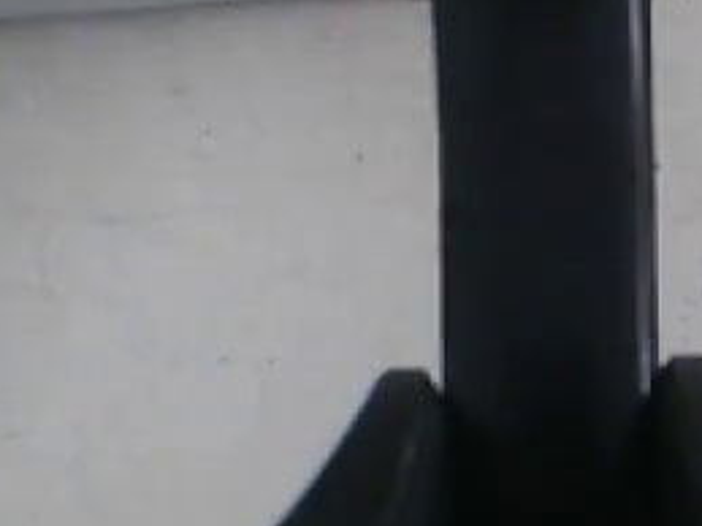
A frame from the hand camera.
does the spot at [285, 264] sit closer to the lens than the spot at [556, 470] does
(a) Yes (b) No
b
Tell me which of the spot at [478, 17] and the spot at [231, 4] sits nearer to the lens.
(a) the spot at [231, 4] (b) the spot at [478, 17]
b
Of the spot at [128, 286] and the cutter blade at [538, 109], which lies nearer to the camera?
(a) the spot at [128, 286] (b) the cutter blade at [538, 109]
b
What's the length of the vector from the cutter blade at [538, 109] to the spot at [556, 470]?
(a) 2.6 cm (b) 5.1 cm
a
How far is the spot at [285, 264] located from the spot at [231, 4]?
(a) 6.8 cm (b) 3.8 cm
b
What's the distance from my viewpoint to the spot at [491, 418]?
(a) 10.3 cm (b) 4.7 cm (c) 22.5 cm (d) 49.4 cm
a
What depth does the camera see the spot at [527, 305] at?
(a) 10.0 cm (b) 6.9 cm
a
